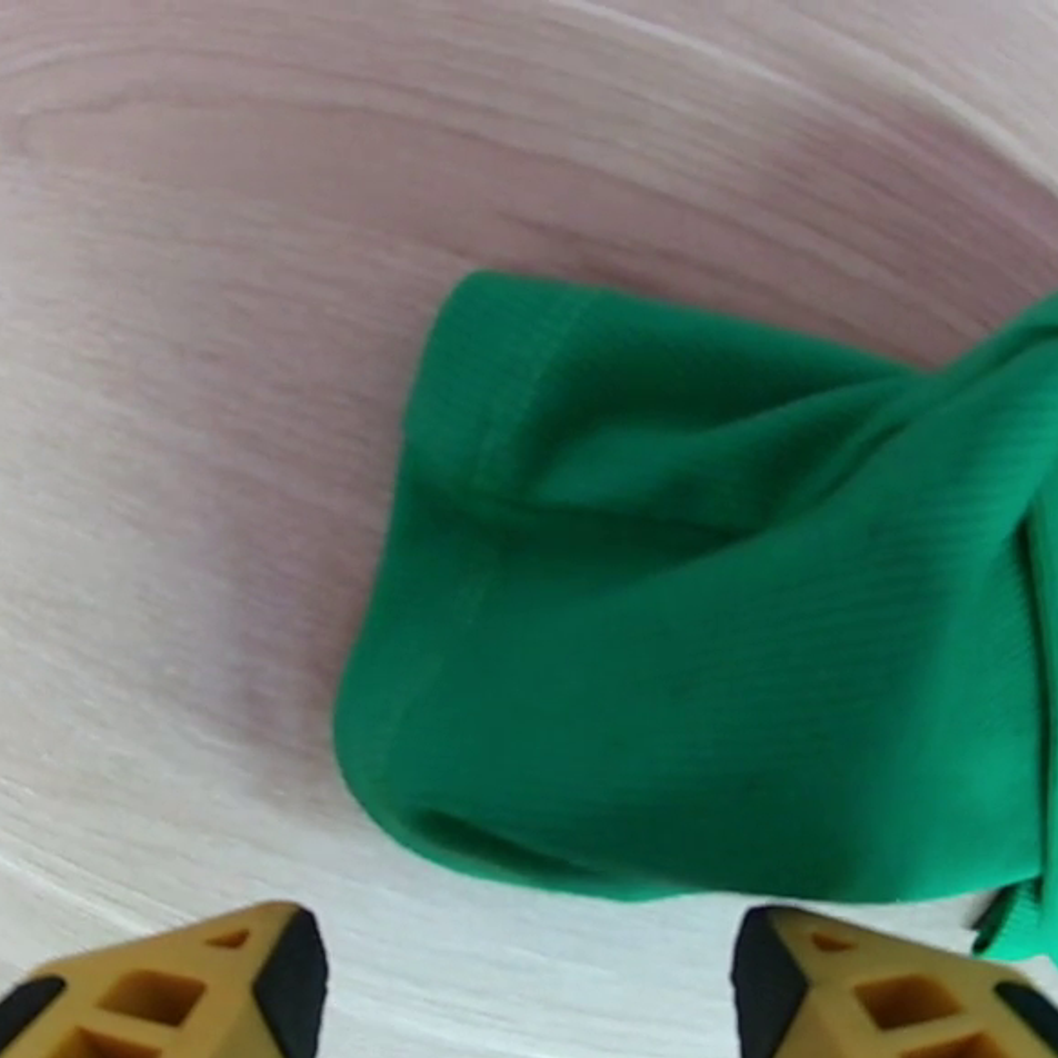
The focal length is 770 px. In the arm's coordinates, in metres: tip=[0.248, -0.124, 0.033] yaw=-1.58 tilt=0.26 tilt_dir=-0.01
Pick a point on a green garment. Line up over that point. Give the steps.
Green garment: at (749, 608)
Spot straight below the gripper: (535, 882)
Offset right in the picture ~ 0.025 m
Offset up in the picture ~ 0.042 m
Picture right, in the arm's axes = (cos(yaw), sin(yaw)) = (cos(-1.58), sin(-1.58)) = (-0.009, -1.000)
Picture up, in the arm's axes = (-sin(yaw), cos(yaw)) = (1.000, -0.009)
Move = offset right * picture right + offset up * picture up = 0.025 * (-0.009, -1.000) + 0.042 * (1.000, -0.009) = (0.042, -0.025) m
New position = tip + move = (0.248, -0.124) + (0.042, -0.025) = (0.290, -0.149) m
Distance to move = sqrt(0.042**2 + (-0.025)**2) = 0.049 m
Lined up already (within 0.02 m)? 0.049 >= 0.02, so no
